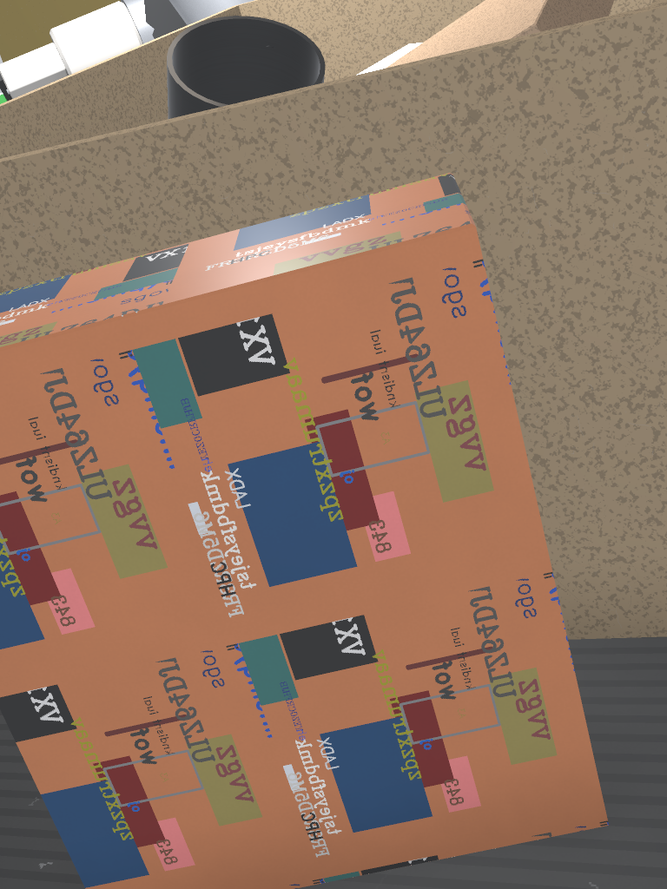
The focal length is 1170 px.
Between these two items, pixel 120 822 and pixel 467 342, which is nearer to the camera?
pixel 467 342

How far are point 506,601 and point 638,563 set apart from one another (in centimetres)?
11.6

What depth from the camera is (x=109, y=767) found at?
34.9 centimetres

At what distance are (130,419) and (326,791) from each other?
13.2 centimetres

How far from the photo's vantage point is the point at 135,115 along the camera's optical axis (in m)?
0.805

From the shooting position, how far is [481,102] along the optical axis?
1.188 feet

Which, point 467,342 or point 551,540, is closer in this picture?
point 467,342

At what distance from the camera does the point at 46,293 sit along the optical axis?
1.095 feet

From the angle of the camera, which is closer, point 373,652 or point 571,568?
point 373,652

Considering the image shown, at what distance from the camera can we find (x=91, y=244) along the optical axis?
430 millimetres

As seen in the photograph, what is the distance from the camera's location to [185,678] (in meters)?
0.336

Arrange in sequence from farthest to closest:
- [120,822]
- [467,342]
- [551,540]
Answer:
[551,540]
[120,822]
[467,342]

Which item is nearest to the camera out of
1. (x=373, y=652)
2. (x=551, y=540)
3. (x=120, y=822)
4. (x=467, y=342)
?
(x=467, y=342)

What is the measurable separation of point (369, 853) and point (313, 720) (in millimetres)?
54

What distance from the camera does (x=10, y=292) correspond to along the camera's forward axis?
348 millimetres

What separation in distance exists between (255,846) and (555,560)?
152 mm

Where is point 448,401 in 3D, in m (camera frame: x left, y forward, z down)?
(-0.029, 0.300, -0.011)

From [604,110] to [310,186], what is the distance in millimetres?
99

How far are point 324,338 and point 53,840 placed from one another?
0.236 m

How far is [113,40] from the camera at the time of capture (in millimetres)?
1115

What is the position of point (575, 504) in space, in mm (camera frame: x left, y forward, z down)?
(-87, 419, 22)

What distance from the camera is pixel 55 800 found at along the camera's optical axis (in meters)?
0.354

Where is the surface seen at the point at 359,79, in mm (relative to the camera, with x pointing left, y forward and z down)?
(-8, 370, -116)
